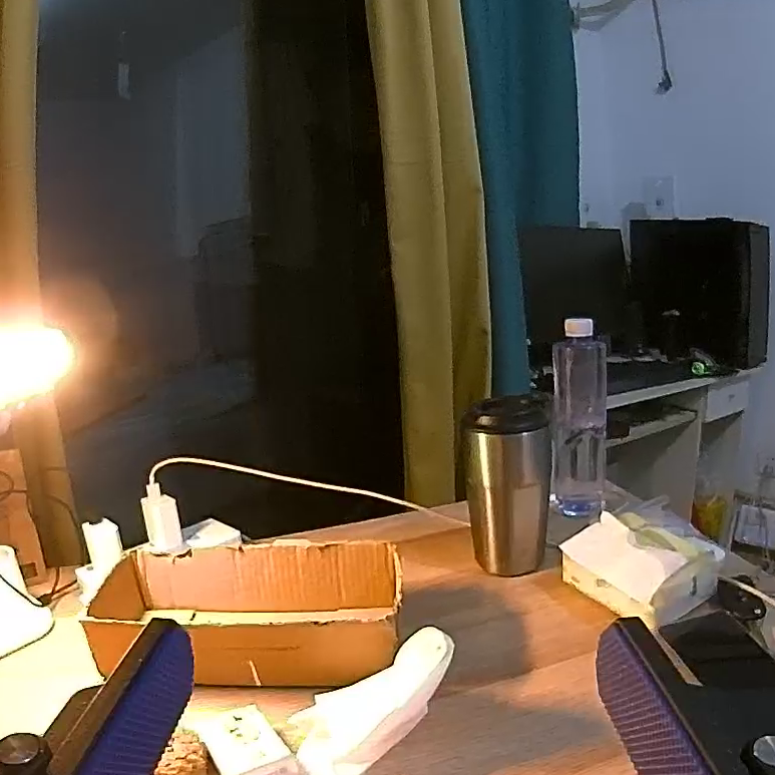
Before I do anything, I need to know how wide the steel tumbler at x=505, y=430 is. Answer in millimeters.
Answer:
80
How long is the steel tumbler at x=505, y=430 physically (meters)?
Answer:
0.177
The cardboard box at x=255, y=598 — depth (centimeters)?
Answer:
56.4
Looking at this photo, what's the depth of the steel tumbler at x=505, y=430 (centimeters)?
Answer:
55.7
